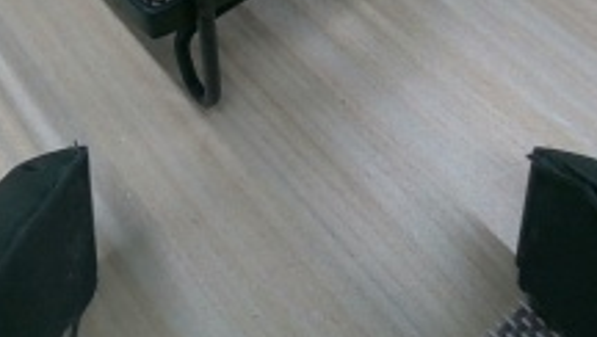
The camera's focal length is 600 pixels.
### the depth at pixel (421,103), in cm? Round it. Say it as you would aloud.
Twelve centimetres.

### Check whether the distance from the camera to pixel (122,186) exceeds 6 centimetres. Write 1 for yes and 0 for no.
1

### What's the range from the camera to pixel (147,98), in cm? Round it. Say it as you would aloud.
Twelve centimetres.

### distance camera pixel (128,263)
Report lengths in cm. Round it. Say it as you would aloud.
Ten centimetres.

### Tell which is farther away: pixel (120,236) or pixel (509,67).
Pixel (509,67).

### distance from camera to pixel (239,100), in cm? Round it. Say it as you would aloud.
Twelve centimetres.

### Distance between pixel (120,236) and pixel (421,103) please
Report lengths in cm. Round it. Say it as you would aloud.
Six centimetres.

